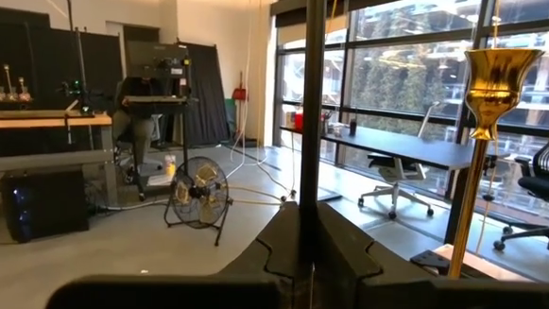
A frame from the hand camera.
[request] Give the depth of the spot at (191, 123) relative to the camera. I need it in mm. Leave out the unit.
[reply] 5066
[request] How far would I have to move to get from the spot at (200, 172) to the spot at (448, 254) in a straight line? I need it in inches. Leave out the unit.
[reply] 77.8
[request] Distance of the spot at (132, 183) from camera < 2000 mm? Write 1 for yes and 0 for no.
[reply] 0
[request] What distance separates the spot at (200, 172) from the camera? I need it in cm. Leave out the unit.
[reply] 234.2
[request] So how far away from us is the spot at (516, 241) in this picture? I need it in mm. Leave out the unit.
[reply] 2422
